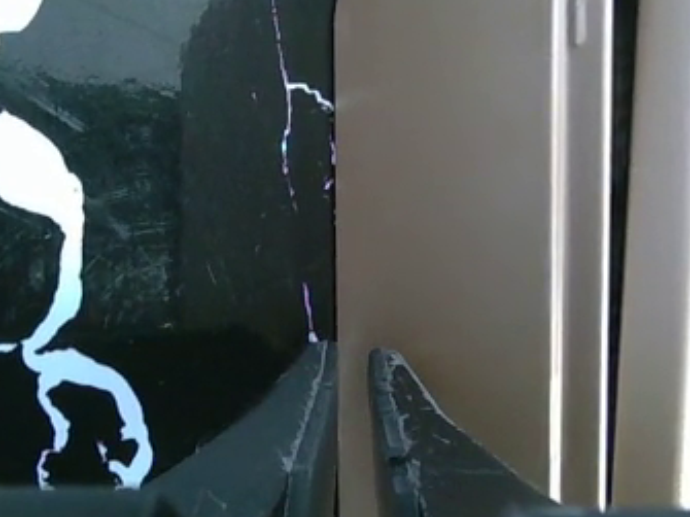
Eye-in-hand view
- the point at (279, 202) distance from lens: 0.16 m
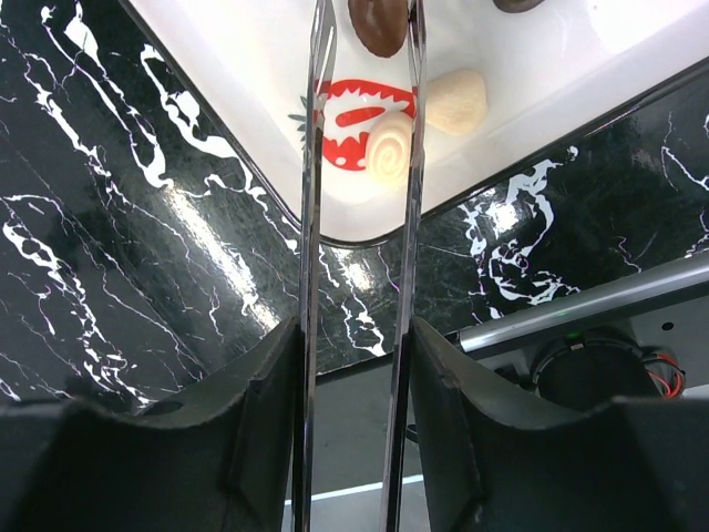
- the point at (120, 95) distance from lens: 0.24 m
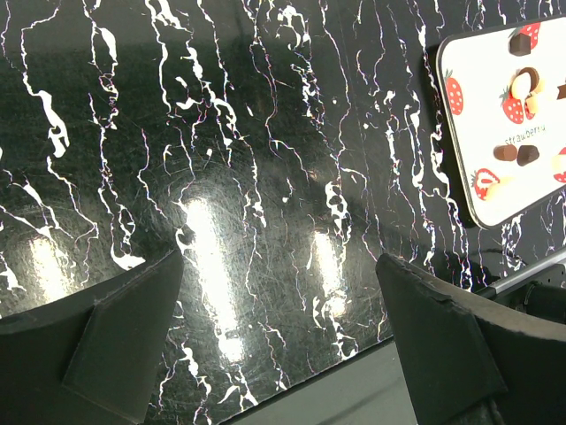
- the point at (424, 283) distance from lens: 0.10 m
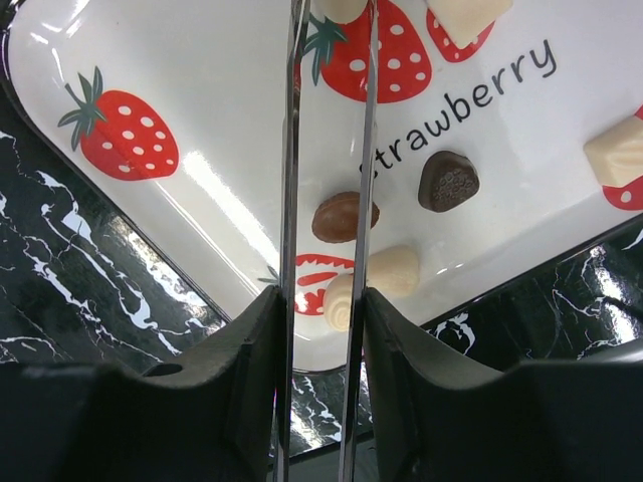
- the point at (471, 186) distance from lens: 0.20 m
